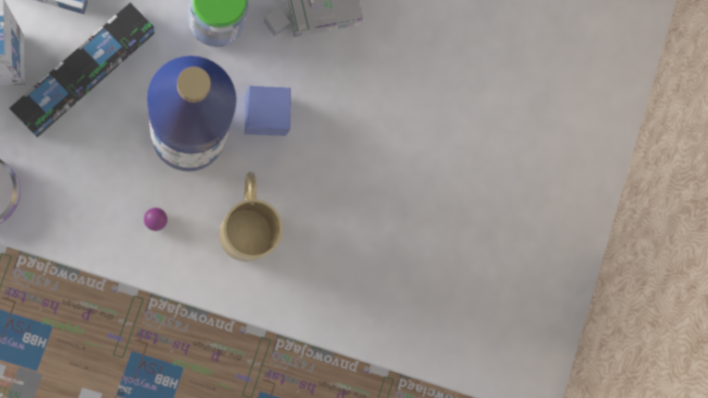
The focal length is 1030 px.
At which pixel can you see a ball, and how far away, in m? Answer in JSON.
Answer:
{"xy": [155, 218], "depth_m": 1.206}

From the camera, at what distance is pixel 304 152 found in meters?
1.273

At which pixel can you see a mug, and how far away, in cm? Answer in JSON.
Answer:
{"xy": [250, 226], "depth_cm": 124.8}

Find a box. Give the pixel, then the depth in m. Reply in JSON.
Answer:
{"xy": [82, 69], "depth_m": 1.201}

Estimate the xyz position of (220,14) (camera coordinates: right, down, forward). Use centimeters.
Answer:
(-15.2, -20.9, 117.0)

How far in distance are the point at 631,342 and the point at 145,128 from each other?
2.038 ft

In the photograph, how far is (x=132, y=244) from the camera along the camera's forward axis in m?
1.226

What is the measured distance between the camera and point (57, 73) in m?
1.195

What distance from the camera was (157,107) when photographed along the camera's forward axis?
3.282ft

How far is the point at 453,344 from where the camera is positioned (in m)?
1.282

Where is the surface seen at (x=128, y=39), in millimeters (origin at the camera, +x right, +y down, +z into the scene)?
(-265, -188, 1213)

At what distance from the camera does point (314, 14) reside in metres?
1.262

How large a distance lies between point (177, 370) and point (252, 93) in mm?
925

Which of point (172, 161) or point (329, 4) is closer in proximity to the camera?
point (172, 161)

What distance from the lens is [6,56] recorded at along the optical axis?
1.082 m

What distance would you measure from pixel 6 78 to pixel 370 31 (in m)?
0.441

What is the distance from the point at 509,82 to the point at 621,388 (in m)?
0.414

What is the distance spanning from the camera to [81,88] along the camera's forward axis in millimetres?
1198
